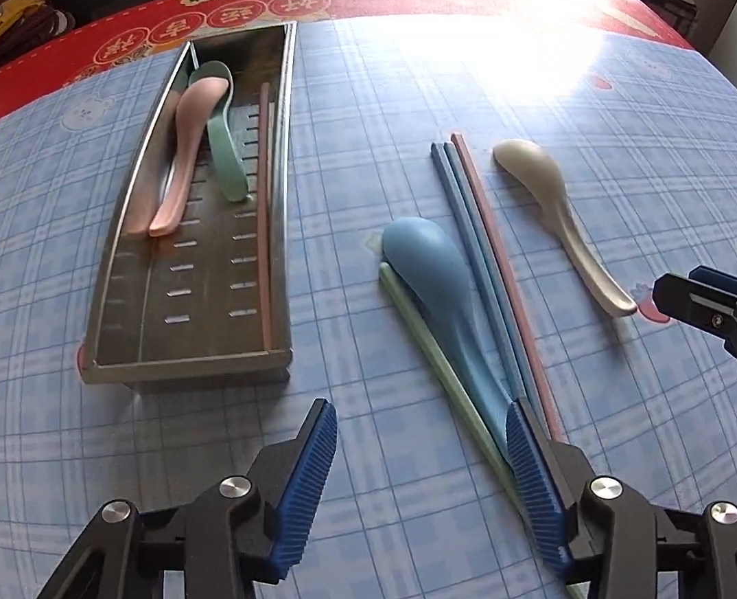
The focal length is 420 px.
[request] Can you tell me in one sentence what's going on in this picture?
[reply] Robot grippers reach over a table where colourful spoons and chopsticks lie, some of them already inside a metal tray.
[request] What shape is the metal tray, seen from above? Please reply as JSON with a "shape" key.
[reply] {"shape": "long rectangle"}
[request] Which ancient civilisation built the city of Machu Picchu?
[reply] The Inca
[request] Estimate the real-world distance between the blue spoon at column 442, row 288 and the metal tray at column 106, row 281. Report lengths in centimeters. No need to be exact.
[reply] approx. 16 cm
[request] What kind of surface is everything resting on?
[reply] It's a table with a light blue plaid covering.
[request] is the surface at column 421, row 288 nearer to camera compared to the pink spoon at column 182, row 150
Answer yes or no.
[reply] yes
[request] Compute the depth of the surface at column 331, row 292 in camera coordinates. Report lengths in centimeters. No need to be exact.
[reply] approx. 21 cm
